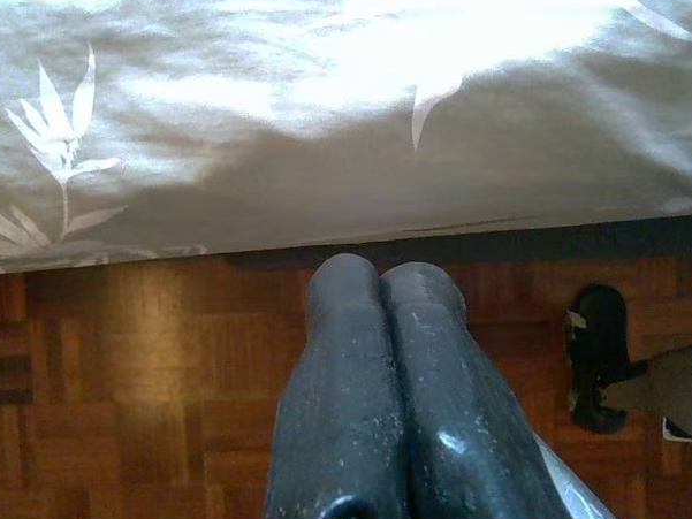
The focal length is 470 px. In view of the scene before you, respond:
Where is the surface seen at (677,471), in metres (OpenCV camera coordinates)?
(0.474, 0.303, 0.663)

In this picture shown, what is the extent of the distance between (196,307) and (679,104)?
618 millimetres

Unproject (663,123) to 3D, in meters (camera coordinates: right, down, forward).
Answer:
(0.160, -0.068, 0.232)

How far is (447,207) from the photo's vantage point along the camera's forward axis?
0.884ft

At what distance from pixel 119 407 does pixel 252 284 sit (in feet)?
0.956

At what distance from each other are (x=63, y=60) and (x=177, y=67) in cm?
5.8

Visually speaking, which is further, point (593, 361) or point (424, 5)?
point (593, 361)

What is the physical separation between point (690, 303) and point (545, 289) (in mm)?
200

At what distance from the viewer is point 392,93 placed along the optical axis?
8.66 inches

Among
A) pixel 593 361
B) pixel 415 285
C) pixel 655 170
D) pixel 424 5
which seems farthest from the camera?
pixel 593 361

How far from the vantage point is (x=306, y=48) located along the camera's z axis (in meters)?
0.219

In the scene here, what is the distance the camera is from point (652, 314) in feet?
2.119

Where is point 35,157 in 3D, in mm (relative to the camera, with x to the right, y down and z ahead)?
(-163, -54, 239)

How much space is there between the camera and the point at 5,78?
22.8 centimetres

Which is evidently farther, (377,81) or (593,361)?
(593,361)

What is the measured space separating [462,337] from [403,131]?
0.176m

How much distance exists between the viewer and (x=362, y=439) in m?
0.055

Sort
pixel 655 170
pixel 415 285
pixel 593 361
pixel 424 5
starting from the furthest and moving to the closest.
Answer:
pixel 593 361 → pixel 655 170 → pixel 424 5 → pixel 415 285

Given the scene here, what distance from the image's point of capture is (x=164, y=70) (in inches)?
8.82

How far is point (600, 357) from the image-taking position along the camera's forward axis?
24.92 inches

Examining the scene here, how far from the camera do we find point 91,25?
222 millimetres

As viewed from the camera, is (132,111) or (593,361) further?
(593,361)

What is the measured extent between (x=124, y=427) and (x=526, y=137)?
2.375 ft
